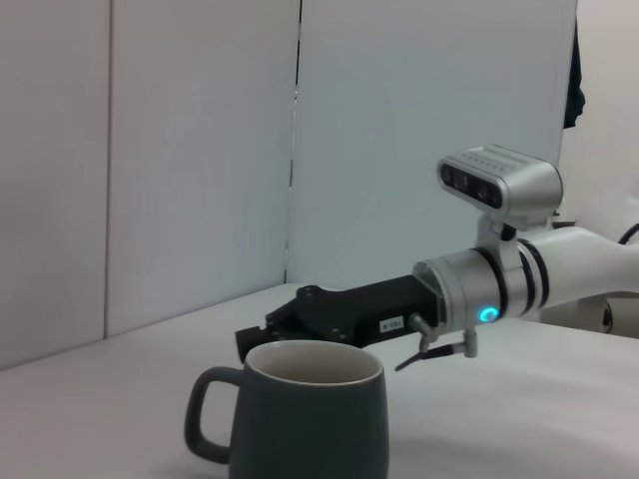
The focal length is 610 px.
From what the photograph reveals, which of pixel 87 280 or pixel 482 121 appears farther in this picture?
pixel 482 121

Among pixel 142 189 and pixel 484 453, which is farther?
pixel 142 189

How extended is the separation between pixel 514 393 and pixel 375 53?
564mm

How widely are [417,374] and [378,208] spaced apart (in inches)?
15.34

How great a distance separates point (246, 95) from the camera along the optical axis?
0.848 metres

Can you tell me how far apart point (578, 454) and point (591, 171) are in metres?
2.356

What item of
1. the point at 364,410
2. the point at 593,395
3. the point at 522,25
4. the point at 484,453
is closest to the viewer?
the point at 364,410

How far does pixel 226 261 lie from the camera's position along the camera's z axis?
851 mm

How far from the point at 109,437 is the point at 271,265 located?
0.547 m

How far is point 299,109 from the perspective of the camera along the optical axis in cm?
98.7

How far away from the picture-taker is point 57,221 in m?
0.581

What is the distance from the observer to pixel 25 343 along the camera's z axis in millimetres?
567

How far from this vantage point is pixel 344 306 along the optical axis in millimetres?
427

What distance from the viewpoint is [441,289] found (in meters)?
0.430

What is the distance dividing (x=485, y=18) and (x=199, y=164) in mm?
444

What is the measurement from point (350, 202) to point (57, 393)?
1.837ft

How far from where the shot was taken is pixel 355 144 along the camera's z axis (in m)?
0.950

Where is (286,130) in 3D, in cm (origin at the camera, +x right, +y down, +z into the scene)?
(-4.2, -17.8, 96.3)

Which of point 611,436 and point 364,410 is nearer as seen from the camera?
point 364,410

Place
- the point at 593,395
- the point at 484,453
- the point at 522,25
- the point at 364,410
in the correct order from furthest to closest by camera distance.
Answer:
the point at 522,25
the point at 593,395
the point at 484,453
the point at 364,410

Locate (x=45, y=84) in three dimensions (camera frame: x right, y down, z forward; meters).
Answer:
(-0.240, -0.142, 0.553)

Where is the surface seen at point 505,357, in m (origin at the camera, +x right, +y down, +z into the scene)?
(0.211, 0.127, 0.670)

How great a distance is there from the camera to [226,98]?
804 mm
